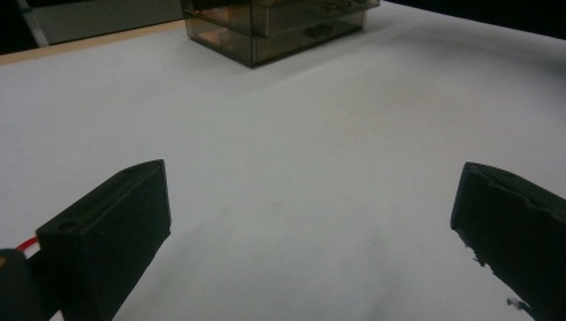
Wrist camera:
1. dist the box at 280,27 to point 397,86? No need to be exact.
about 6 inches
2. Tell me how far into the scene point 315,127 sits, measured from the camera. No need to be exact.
about 10 inches
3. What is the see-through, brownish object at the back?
a plastic box
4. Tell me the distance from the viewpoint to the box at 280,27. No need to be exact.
about 13 inches
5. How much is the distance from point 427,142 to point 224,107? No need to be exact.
about 7 inches
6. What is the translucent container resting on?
a white tabletop
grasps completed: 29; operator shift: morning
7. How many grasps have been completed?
29 grasps
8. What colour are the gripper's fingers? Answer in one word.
black
